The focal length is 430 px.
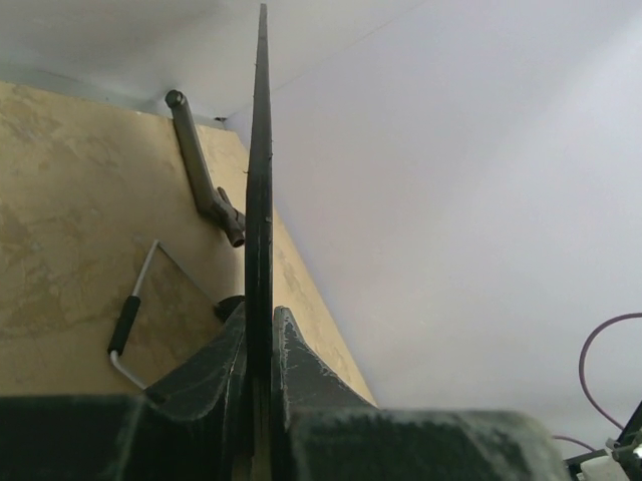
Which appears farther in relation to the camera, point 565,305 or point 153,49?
point 565,305

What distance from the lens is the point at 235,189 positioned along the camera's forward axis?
2.278 ft

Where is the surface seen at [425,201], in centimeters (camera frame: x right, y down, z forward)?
(21.0, -7.8, 89.3)

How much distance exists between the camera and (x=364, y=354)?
38.04 inches

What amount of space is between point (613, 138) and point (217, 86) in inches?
28.68

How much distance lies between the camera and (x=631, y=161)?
2.765ft

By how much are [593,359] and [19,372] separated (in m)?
1.014

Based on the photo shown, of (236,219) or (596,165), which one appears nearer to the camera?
(236,219)

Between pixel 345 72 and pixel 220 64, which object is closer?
pixel 220 64

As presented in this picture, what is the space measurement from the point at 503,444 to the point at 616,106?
0.990m

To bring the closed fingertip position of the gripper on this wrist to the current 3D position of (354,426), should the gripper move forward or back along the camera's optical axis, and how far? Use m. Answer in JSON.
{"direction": "back", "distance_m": 0.114}

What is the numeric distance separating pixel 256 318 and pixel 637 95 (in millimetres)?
968

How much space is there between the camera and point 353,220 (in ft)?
3.003

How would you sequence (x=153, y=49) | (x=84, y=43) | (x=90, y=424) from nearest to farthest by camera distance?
(x=90, y=424)
(x=84, y=43)
(x=153, y=49)

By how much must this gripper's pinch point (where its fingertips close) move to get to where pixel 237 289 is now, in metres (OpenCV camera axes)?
(-0.085, 0.034, 0.378)

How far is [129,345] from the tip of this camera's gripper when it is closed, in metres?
0.196

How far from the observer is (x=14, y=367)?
207 mm

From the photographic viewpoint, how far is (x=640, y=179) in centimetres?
84.6

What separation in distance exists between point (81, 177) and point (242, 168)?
481 millimetres

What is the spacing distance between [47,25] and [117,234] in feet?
0.564

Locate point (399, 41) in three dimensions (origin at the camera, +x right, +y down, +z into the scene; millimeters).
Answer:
(150, -384, 845)

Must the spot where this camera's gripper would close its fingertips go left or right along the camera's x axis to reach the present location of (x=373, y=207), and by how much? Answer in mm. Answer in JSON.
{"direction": "right", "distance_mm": 126}

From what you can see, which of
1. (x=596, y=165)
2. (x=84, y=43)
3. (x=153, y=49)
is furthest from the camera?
(x=596, y=165)

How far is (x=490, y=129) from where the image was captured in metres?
0.858

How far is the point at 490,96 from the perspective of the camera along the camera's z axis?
847 millimetres

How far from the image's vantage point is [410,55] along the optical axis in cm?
84.8

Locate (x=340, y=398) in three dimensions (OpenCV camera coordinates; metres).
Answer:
(0.003, 0.027, 0.075)
